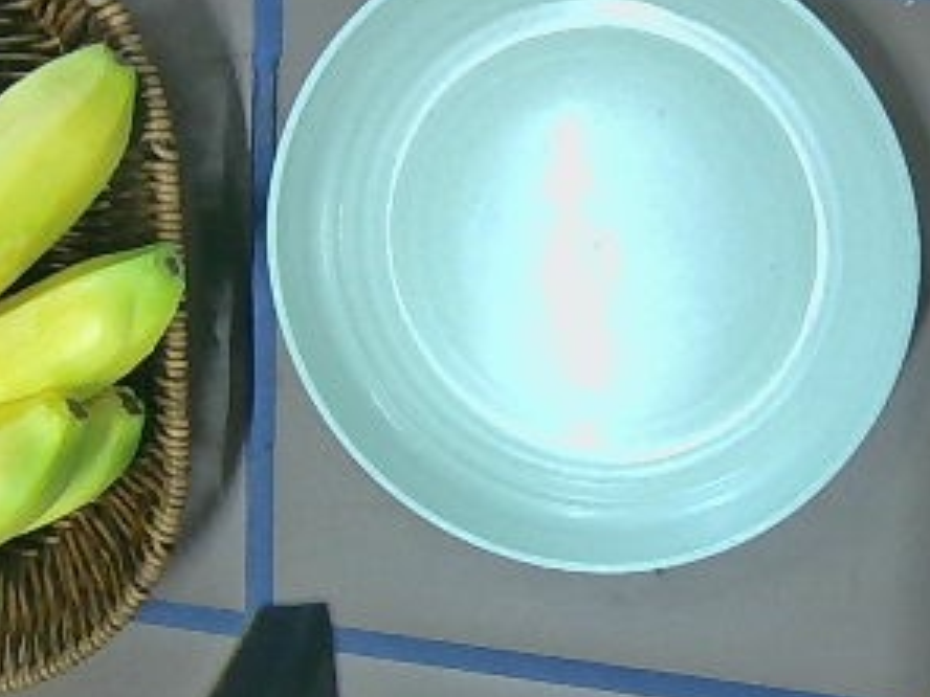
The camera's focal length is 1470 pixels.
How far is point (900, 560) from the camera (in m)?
0.47
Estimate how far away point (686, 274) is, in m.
0.45
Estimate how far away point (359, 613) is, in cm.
50.1
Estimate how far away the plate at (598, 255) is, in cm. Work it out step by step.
Real size ~ 19.5 cm
Edge pixels: (268, 244), (919, 244)
Size in the image = 919 - 268 = 651 px
Depth = focal length * real size / size in the image = 1470 * 19.5 / 651 = 44.0 cm
